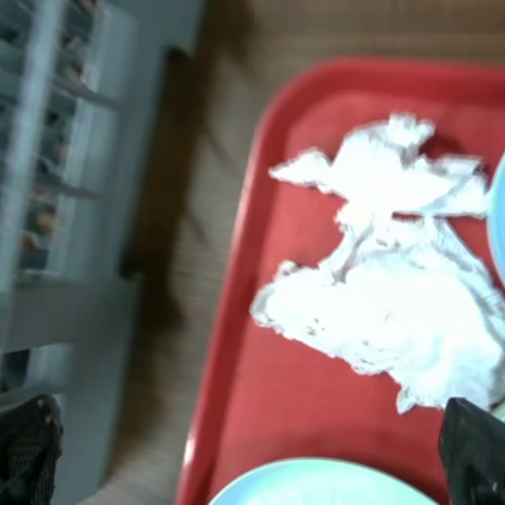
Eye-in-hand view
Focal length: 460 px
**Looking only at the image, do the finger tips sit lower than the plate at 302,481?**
No.

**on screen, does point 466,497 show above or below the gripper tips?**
In the photo, point 466,497 is below the gripper tips.

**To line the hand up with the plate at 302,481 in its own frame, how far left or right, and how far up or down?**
In the gripper's own frame, pointing the fingers straight at the plate at 302,481 calls for a shift of 2.9 cm right and 15.3 cm down.

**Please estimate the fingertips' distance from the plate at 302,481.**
Straight-line range from the fingertips to the plate at 302,481: 18.8 cm.

